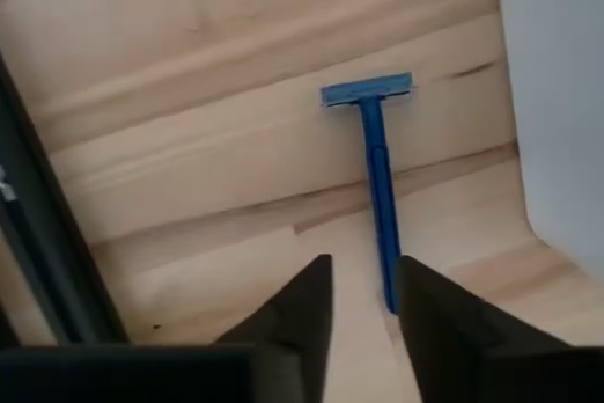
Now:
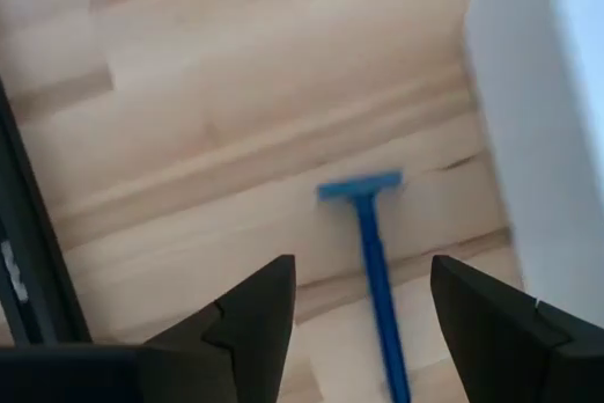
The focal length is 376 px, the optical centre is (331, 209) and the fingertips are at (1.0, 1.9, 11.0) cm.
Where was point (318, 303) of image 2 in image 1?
[319, 213]
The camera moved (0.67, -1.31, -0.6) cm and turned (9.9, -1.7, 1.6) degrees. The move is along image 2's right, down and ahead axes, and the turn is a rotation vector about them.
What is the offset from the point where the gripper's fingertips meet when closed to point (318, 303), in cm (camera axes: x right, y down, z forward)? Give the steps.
Match in image 1: (319, 213)
Lens distortion: small
Corrected for the turn = (319, 213) rotated by (-9.9, 1.7, -1.6) degrees = (331, 279)
Parallax in y = 279 - 303 = -24 px
Pixels from centre = 279 - 209 = 70 px
Depth = (focal length × move down - pixels from centre × move ahead) / parallax = (376 × (-1.31) - 70 × (-0.6)) / (-24) = (-492.56 - (-42)) / (-24) = -450.56 / (-24) = 18.8 cm
Right of the camera = (x - centre x) × depth / focal length = (318 - 331) × 18.8 / 376 = -0.7 cm
Down from the camera = (y - centre y) × depth / focal length = (303 - 209) × 18.8 / 376 = 4.7 cm
From the fingertips = (right, down, depth) - fingertips = (-0.7, 4.7, 18.8) - (1.0, 1.9, 11.0) = (-1.7, 2.8, 7.8) cm
Between the fingers? no
